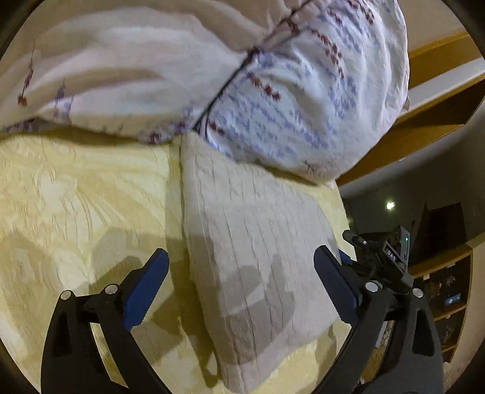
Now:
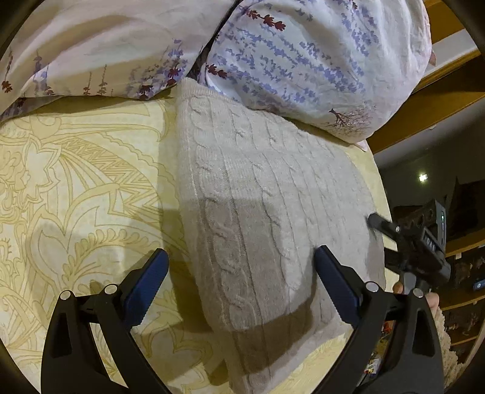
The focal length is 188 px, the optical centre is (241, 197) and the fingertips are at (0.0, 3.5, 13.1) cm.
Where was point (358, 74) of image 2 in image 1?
[332, 134]
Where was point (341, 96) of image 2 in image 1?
[314, 152]
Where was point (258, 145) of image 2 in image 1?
[247, 201]
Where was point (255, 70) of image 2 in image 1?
[249, 133]
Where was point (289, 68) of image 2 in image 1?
[276, 132]
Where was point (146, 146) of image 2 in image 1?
[155, 191]
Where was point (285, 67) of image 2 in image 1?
[273, 131]
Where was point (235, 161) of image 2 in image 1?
[231, 216]
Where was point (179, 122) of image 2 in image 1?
[188, 177]
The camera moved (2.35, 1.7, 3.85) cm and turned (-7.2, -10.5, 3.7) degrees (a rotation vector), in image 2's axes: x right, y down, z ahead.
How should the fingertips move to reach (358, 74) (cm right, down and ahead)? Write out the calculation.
In image 1: (332, 134)
Lens distortion: too large to triangulate
Depth ≈ 14.2 cm
Right of the camera ≈ 12.8 cm
Down from the camera ≈ -13.4 cm
Offset = (right, down, depth) − fingertips = (12.8, -13.4, 14.2) − (0.0, 3.5, 13.1) = (12.8, -16.9, 1.1) cm
Between the fingers? no
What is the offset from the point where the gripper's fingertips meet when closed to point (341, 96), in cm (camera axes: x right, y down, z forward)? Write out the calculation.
In image 1: (314, 152)
Lens distortion: too large to triangulate
Depth ≈ 17.1 cm
Right of the camera ≈ 11.4 cm
Down from the camera ≈ -11.6 cm
Offset = (right, down, depth) − fingertips = (11.4, -11.6, 17.1) − (0.0, 3.5, 13.1) = (11.4, -15.1, 4.0) cm
Between the fingers? no
